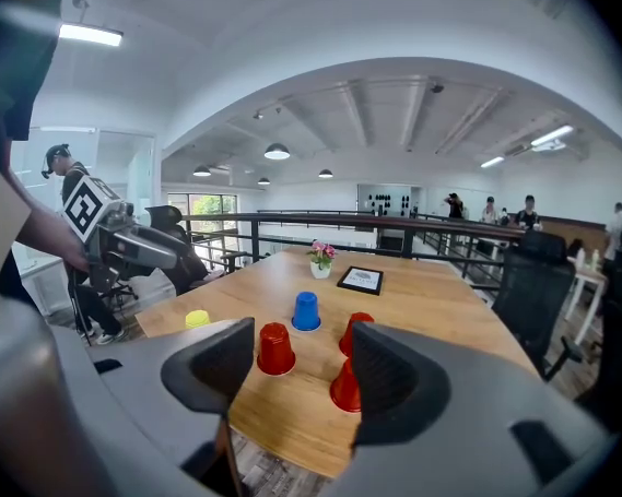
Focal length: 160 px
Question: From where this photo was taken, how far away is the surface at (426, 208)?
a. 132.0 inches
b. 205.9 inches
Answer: b. 205.9 inches

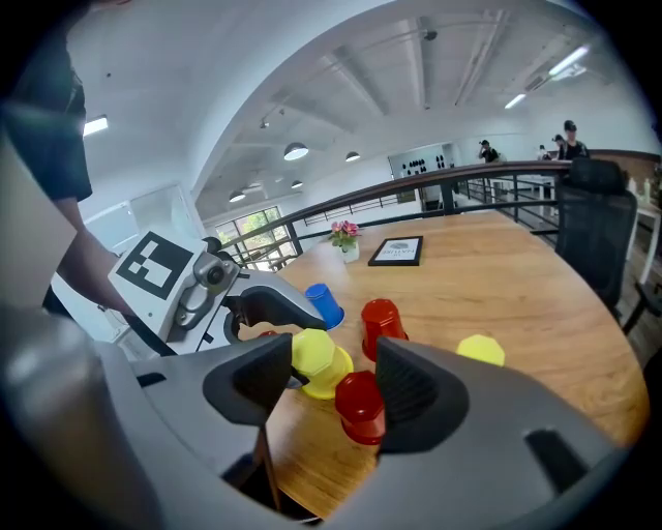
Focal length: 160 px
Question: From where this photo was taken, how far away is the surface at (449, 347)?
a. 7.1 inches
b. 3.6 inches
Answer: a. 7.1 inches

